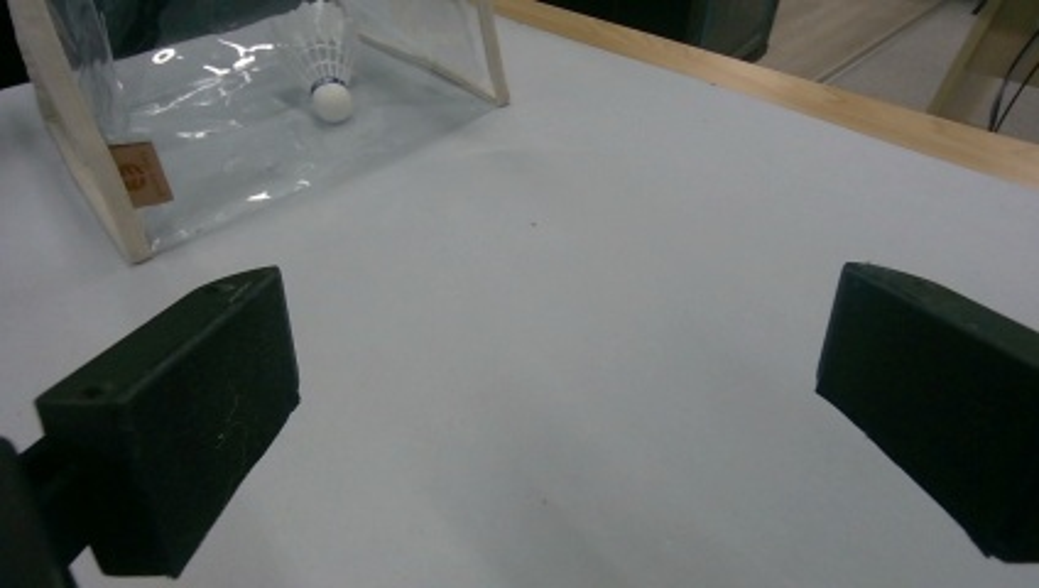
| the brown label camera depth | 24.7 centimetres |
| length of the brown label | 2.9 centimetres |
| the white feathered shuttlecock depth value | 45.5 centimetres |
